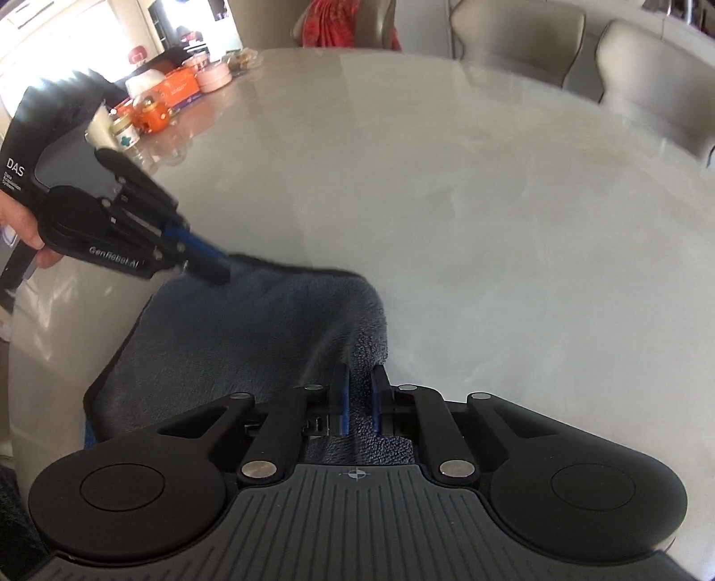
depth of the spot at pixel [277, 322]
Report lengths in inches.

7.6 inches.

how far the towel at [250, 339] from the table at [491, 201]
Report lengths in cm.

22.2 centimeters.

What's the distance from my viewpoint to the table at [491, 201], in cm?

26.6 centimeters.

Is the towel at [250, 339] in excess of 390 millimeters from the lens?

No.

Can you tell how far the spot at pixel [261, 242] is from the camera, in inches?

11.0 inches.

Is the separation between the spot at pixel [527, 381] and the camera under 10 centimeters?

No.

